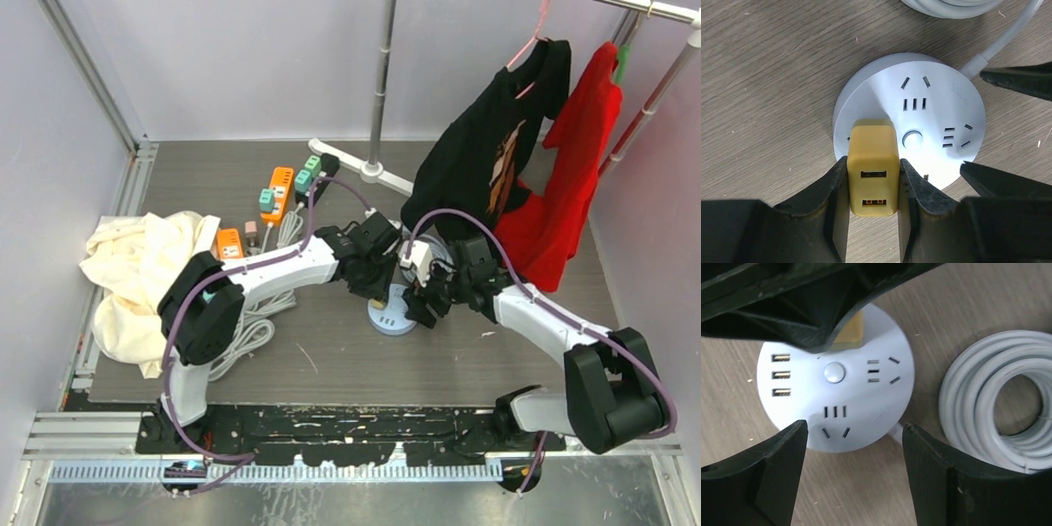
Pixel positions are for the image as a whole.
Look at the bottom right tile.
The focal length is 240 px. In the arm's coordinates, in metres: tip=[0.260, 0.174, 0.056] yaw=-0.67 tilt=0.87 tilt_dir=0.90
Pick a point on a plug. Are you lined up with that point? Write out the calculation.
Plug: at (852, 331)
Where the gripper would land if it went straight down: (853, 424)
Gap right in the image ≈ 0.001 m
Gap up in the image ≈ 0.057 m
Image right, in the arm's axes = (cos(yaw), sin(yaw)) = (cos(-0.67), sin(-0.67)) = (0.784, -0.621)
Image up, in the arm's axes = (-sin(yaw), cos(yaw)) = (0.621, 0.784)
Move = gap right × image right + gap up × image up = 0.001 × (0.784, -0.621) + 0.057 × (0.621, 0.784) = (0.036, 0.044) m
New position = tip + move = (0.260, 0.174) + (0.036, 0.044) = (0.296, 0.218) m
Length of the move = √(0.036² + 0.044²) = 0.057 m
Lined up (within 0.02 m)? 0.057 ≥ 0.02, so no
